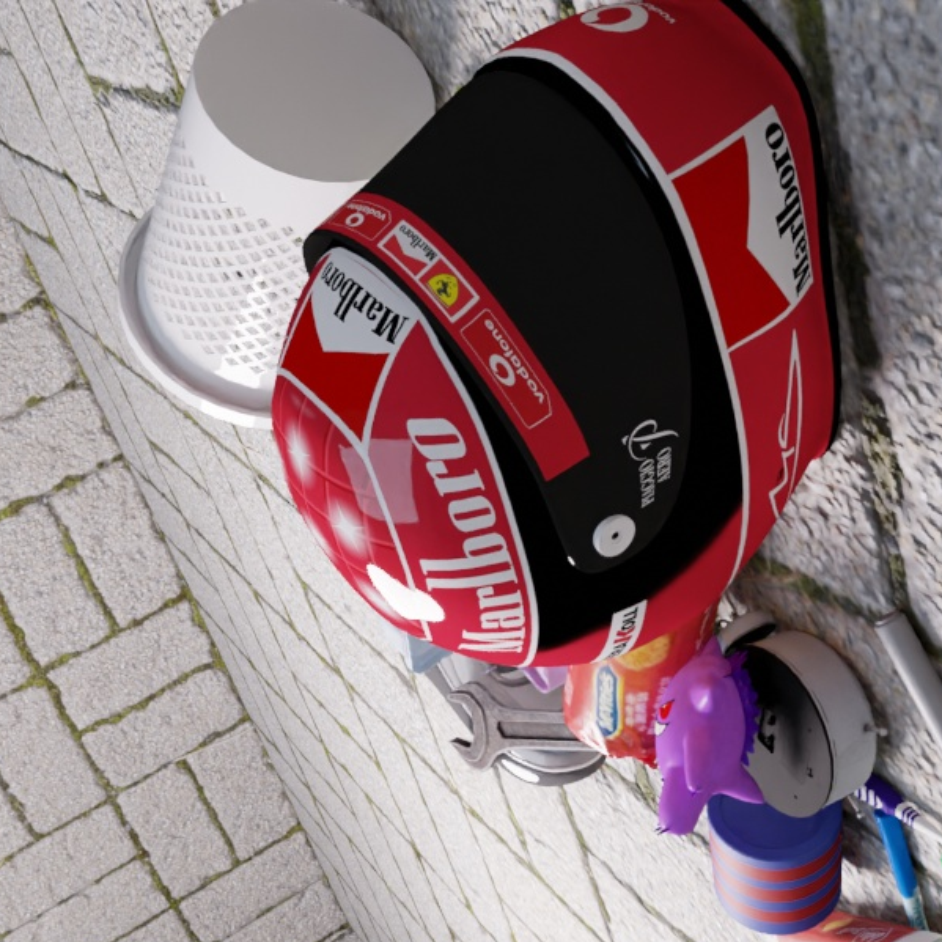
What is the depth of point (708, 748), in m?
0.715
